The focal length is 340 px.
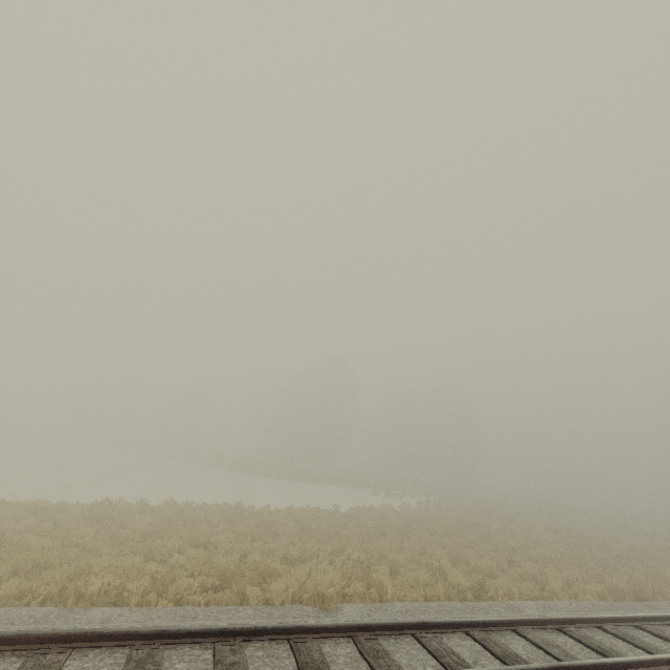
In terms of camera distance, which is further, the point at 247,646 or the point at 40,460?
the point at 40,460

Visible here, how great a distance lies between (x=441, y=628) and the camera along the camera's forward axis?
6.66m

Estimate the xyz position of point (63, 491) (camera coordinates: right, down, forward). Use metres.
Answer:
(-16.86, 9.72, 20.80)

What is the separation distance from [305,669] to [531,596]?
916 centimetres

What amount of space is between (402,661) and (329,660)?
4.14ft

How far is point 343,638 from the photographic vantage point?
20.0 feet

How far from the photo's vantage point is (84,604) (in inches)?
257

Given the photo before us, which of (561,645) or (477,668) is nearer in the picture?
(477,668)

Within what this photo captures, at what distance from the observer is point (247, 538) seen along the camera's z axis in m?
12.1

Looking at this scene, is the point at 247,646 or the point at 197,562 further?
the point at 197,562

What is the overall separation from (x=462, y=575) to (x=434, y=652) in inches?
216

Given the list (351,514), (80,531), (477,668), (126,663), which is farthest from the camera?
(351,514)

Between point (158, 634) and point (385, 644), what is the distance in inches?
153

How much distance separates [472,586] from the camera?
34.1 feet

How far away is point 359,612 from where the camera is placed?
7.47m

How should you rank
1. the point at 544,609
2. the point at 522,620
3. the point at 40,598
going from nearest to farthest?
the point at 40,598
the point at 522,620
the point at 544,609

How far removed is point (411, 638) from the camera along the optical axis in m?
6.37

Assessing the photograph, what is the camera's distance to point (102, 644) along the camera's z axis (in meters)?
5.00
